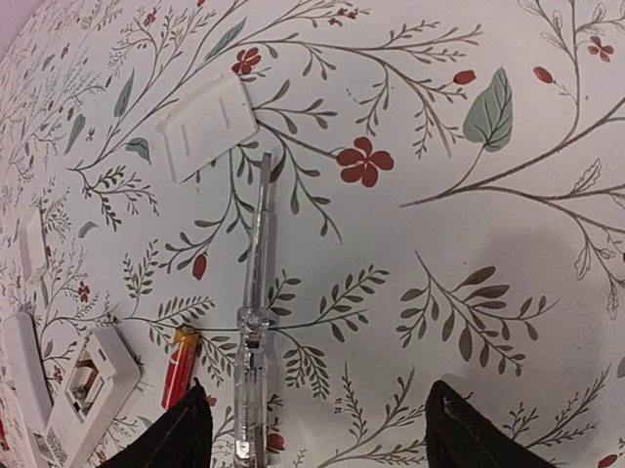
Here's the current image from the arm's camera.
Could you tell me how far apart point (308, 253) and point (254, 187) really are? ~3.4 cm
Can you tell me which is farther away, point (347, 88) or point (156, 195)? point (156, 195)
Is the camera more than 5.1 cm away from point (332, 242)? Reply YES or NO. YES
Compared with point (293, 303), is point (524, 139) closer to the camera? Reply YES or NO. YES
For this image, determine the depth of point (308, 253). ~11.9 cm
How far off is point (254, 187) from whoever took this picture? ~12.9 cm
